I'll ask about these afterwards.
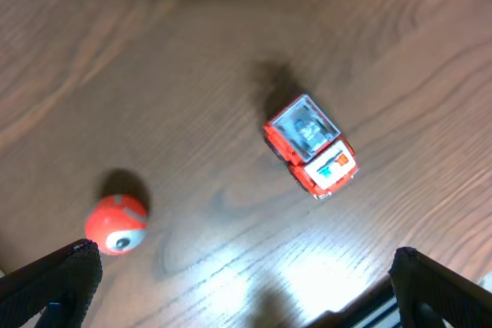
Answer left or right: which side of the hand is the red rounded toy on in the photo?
left

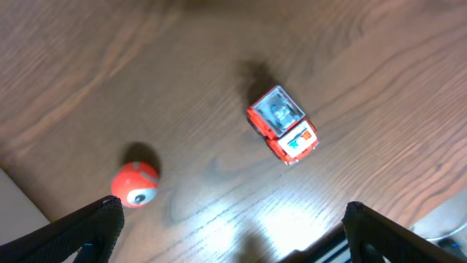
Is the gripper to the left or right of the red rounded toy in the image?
right

